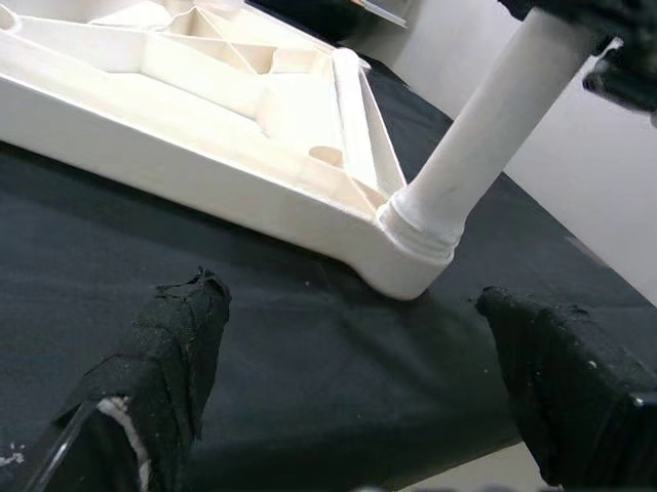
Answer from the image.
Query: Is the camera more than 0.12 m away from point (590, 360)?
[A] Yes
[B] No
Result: [B]
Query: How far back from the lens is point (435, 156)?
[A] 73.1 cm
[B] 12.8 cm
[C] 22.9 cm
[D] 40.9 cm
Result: [C]
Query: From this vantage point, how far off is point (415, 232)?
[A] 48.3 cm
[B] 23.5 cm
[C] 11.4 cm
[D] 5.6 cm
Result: [B]
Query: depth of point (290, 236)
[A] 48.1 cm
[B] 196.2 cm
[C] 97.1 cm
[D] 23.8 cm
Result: [D]
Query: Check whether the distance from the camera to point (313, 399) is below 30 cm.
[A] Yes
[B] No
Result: [A]
